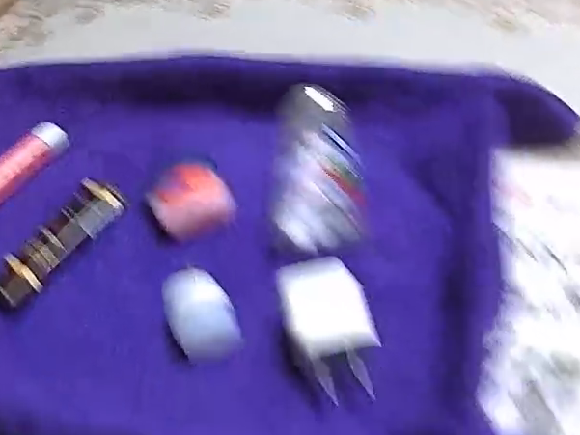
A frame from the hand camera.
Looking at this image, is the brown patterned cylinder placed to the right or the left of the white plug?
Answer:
Left.
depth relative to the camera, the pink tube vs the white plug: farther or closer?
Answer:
Farther.
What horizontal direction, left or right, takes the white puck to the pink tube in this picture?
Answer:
Left.
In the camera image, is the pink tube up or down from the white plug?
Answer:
Up.
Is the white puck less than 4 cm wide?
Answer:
Yes.
